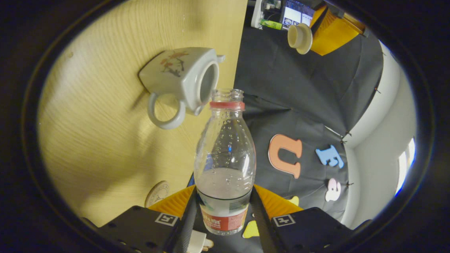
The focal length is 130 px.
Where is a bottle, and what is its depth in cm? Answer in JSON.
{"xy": [224, 163], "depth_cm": 9.8}
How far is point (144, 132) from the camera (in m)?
0.178
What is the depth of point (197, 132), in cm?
38.3
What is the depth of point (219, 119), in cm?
10.2
